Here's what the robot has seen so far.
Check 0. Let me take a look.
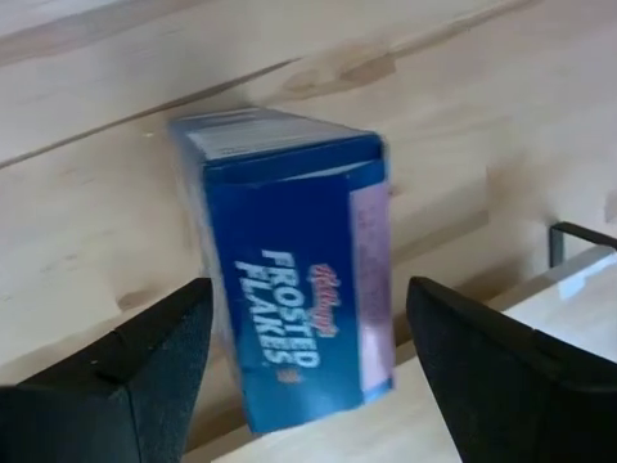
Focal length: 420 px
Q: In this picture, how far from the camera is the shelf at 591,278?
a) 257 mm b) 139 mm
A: a
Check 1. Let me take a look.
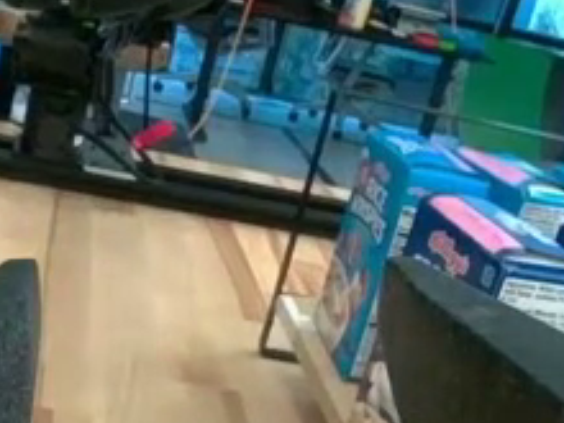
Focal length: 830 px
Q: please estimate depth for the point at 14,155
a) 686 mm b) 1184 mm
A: a
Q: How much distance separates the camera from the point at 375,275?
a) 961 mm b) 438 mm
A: b
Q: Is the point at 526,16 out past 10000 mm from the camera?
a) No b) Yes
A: a
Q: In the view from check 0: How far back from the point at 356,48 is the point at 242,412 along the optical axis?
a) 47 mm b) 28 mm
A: a
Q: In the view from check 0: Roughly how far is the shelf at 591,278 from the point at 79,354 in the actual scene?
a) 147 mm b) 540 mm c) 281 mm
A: c
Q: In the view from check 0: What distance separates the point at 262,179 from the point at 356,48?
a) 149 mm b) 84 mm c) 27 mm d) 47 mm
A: a
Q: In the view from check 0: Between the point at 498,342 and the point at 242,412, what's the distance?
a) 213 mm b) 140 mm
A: a
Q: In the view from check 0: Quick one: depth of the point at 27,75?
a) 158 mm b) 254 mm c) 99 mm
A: a
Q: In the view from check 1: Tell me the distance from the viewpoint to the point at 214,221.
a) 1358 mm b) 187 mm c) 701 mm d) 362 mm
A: c
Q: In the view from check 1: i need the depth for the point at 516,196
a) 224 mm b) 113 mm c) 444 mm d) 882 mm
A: c
